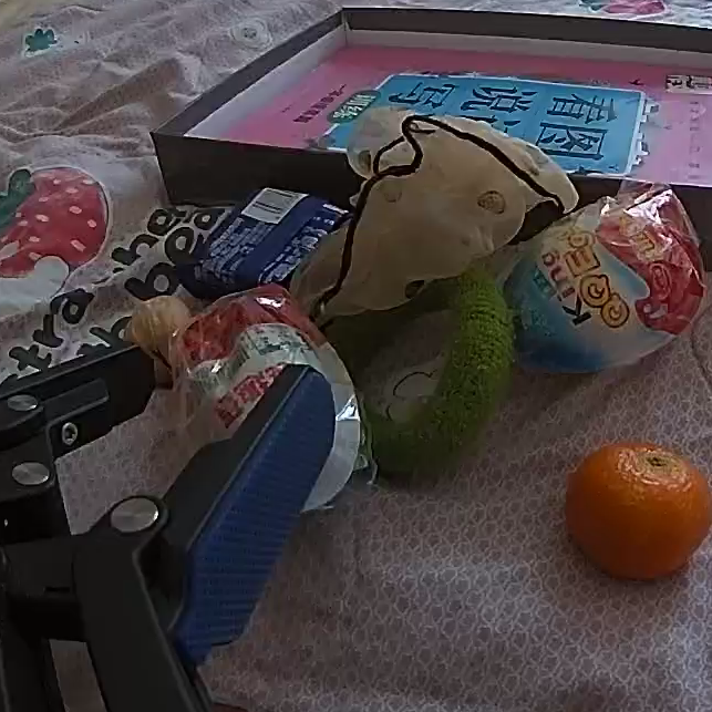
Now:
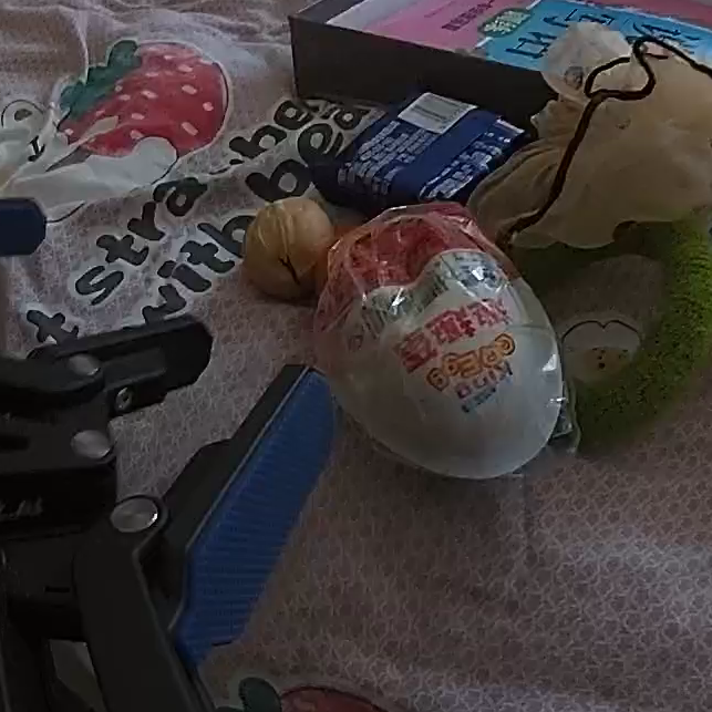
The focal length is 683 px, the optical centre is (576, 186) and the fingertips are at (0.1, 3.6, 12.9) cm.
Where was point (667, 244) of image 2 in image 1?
[454, 296]
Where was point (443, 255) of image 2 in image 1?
[247, 330]
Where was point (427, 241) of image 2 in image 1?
[237, 321]
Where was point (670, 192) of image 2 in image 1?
[453, 250]
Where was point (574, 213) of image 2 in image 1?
[372, 280]
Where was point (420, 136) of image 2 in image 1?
[259, 229]
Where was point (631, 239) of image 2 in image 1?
[430, 296]
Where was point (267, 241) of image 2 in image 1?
[140, 337]
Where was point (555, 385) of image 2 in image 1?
[354, 430]
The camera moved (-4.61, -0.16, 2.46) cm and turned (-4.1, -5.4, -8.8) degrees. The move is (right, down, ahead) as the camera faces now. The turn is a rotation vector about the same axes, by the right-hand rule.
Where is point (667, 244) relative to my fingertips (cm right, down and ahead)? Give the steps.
Same point in image 1: (454, 296)
Lens distortion: small
Without the rotation = (454, 296) rotated by (4.1, 5.4, 8.8) degrees = (509, 231)
Parallax in x = 509 - 667 = -158 px
Pixels from centre = 509 - 576 = -67 px
Depth = (focal length · move right - pixels from centre · move ahead) / parallax = (683 · (-4.61) - (-67) · 2.46) / (-158) = (-3148.63 - (-164.82)) / (-158) = -2983.81 / (-158) = 18.9 cm
Right of the camera = (x - centre x) · depth / focal length = (667 - 576) · 18.9 / 683 = 2.5 cm
Down from the camera = (y - centre y) · depth / focal length = (244 - 186) · 18.9 / 683 = 1.6 cm
From the fingertips = (right, down, depth) - fingertips = (2.5, 1.6, 18.9) - (0.1, 3.6, 12.9) = (2.4, -2.0, 6.0) cm
Between the fingers? no
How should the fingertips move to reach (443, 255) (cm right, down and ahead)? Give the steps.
Same point in image 1: (247, 330)
Lens distortion: too large to triangulate
Estimated depth ≈ 15.0 cm
Right of the camera = (x - centre x) · depth / focal length = (443 - 576) · 15.0 / 683 = -2.9 cm
Down from the camera = (y - centre y) · depth / focal length = (255 - 186) · 15.0 / 683 = 1.5 cm
From the fingertips = (right, down, depth) - fingertips = (-2.9, 1.5, 15.0) - (0.1, 3.6, 12.9) = (-3.0, -2.1, 2.1) cm
Between the fingers? no
